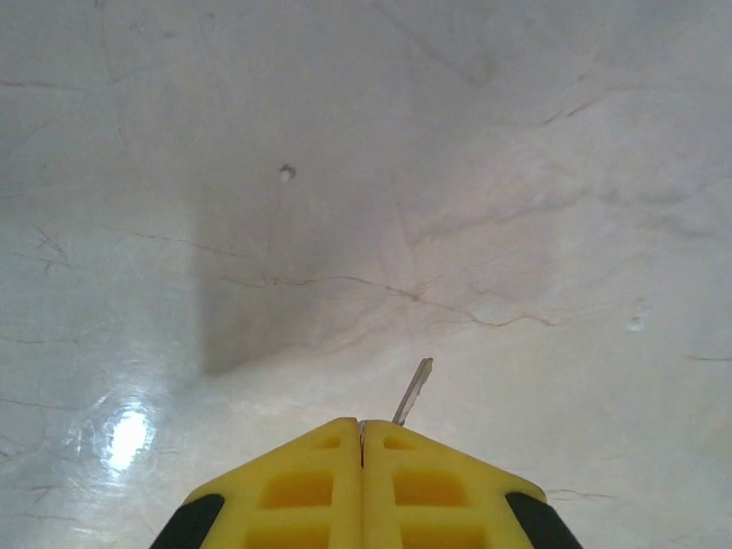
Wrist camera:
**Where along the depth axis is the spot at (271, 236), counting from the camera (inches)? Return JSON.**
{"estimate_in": 5.1}

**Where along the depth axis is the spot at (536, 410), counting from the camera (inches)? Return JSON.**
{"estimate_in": 6.3}

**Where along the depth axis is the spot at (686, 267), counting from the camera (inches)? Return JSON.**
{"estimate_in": 6.6}

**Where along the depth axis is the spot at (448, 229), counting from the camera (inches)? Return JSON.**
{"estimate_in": 5.6}

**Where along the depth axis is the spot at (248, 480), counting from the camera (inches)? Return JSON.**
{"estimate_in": 2.6}

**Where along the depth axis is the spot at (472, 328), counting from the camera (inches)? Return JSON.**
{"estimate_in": 5.9}

